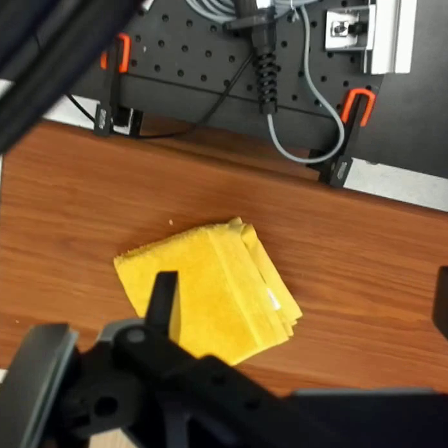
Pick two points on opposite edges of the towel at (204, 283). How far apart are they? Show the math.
True size ≈ 17.1 cm
Endpoints: (181, 232), (241, 362)
Size in pixels = √((241 - 181)² + (362 - 232)²) = 143 px
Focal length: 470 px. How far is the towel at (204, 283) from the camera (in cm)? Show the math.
Depth = focal length · true size / size in pixels = 470 · 17.1 / 143 = 56.2 cm
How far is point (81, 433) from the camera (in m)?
0.111
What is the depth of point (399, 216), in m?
0.537
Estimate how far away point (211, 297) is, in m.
0.531
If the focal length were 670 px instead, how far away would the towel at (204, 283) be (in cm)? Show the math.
Depth = focal length · true size / size in pixels = 670 · 17.1 / 143 = 80.1 cm
